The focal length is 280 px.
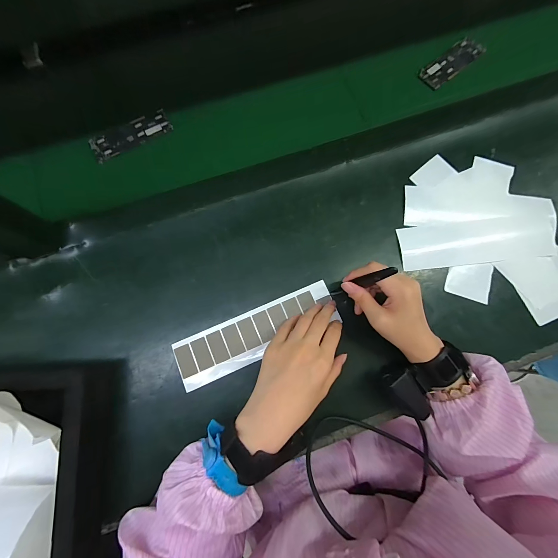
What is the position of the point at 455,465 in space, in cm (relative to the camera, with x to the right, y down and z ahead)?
(20.4, 21.5, 31.8)

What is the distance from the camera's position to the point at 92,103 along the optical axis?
0.71 metres

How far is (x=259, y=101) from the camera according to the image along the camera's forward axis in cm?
45.0

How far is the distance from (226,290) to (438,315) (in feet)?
0.96

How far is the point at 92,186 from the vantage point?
15.90 inches

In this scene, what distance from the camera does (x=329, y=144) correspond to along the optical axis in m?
0.41

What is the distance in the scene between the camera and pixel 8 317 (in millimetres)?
361

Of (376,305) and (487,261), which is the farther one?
(487,261)

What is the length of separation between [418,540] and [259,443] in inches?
5.69

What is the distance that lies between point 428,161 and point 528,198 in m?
0.15

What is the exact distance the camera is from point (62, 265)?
375mm

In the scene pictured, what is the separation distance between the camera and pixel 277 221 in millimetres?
396

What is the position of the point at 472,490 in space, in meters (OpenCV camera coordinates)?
(0.218, 0.238, 0.311)

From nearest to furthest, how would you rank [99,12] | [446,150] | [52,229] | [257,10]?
1. [52,229]
2. [446,150]
3. [257,10]
4. [99,12]

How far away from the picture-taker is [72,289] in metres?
0.37

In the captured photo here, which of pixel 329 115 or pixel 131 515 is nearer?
pixel 131 515

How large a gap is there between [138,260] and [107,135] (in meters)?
0.21

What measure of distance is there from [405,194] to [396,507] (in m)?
0.39

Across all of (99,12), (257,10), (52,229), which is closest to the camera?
(52,229)

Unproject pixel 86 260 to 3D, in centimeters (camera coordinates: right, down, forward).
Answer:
(-26.3, -2.5, 37.8)

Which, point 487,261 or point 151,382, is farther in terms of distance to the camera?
point 487,261

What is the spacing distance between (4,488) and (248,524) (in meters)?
0.28

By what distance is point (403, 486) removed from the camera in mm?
367
